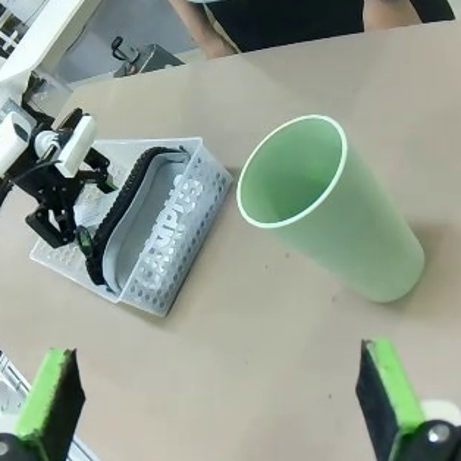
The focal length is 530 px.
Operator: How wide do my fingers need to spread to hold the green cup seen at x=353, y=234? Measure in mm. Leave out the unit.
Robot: 70
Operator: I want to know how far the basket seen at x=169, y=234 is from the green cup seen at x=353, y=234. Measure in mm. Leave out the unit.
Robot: 284
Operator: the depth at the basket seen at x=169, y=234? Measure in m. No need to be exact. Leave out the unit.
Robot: 0.58
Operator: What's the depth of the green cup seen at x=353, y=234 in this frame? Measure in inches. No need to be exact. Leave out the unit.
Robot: 13
